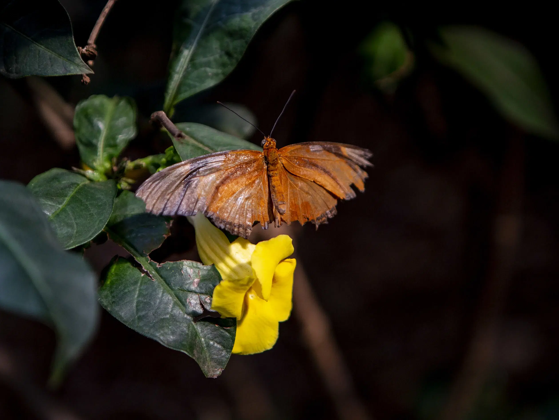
- Does the dark green leaf seen at (171, 308) measure less than 62 mm from side to side? Answer yes or no.
- Yes
- Guess how far the orange butterfly is from the lens. No need to be exact.
- Approximately 226 mm
- The orange butterfly — how long is it? No need to be exact.
- Approximately 76 mm
